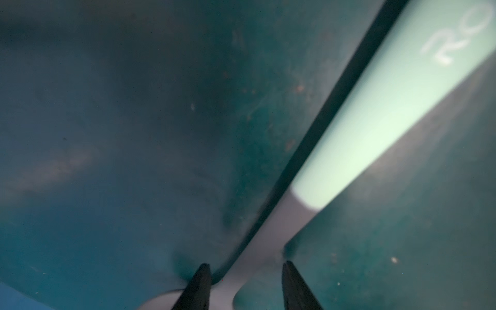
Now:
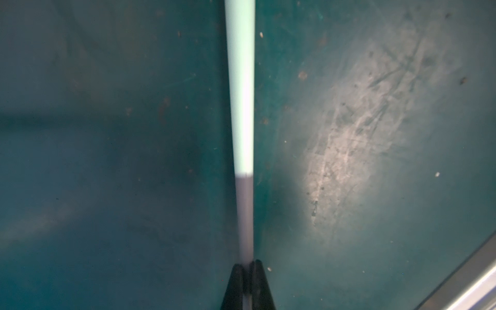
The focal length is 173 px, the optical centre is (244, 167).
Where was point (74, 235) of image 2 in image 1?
[101, 191]
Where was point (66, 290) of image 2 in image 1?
[102, 247]
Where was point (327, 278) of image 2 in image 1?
[493, 287]
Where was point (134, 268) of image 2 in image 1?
[183, 237]
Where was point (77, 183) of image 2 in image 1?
[91, 117]
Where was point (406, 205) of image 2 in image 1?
out of view
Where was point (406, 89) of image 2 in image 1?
out of view
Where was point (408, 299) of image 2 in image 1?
out of view
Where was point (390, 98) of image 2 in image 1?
out of view
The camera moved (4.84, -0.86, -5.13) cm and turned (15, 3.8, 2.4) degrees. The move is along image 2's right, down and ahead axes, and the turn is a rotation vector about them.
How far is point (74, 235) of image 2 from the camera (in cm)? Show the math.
Same point in image 1: (101, 191)
Lens distortion: small, but non-square pixels can throw off triangulation
Depth by eye ≈ 14.5 cm
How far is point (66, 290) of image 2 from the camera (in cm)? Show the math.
Same point in image 1: (102, 247)
Lens distortion: small, but non-square pixels can throw off triangulation
Depth by eye ≈ 16.8 cm
